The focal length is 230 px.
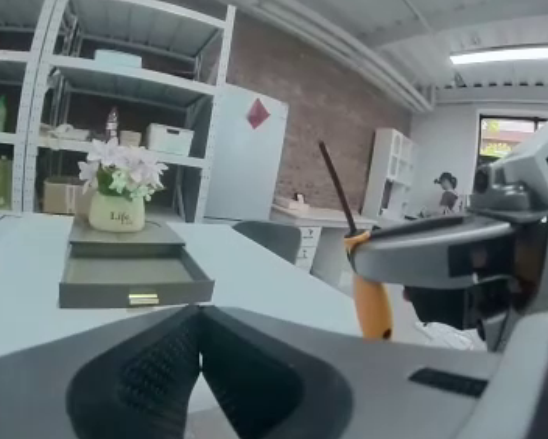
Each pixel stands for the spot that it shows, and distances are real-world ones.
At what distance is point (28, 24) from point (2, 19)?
0.651 feet

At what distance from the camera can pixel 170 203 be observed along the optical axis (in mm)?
1785

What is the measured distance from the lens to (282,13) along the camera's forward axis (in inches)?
67.69

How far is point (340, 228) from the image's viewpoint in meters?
2.59

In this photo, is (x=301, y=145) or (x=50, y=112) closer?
(x=50, y=112)

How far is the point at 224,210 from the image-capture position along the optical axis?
1.51 m

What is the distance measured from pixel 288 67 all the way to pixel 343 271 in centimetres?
222.0

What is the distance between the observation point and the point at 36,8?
56.3 cm

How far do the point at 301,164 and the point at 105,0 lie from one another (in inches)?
89.07

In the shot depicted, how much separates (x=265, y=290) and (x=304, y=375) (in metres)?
0.42

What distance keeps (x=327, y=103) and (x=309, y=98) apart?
0.30m

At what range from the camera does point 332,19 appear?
7.388 ft

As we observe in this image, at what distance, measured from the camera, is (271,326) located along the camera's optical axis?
0.09 meters

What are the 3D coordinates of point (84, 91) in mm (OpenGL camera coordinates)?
(-1260, 910, -1124)

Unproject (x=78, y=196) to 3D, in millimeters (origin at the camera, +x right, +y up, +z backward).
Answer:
(-954, 96, -893)

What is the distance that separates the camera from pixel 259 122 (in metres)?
1.46

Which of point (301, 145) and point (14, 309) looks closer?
point (14, 309)

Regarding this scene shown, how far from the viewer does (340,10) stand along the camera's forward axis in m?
2.08

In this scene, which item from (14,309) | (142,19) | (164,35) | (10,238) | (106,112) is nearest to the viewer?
(14,309)

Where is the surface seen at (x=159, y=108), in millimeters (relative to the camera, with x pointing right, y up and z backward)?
(-838, 868, -1530)

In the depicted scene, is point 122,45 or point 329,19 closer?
point 122,45

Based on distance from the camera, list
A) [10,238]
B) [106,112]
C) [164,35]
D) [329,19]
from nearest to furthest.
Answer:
[10,238] → [164,35] → [106,112] → [329,19]

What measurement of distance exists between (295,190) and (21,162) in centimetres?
242.0
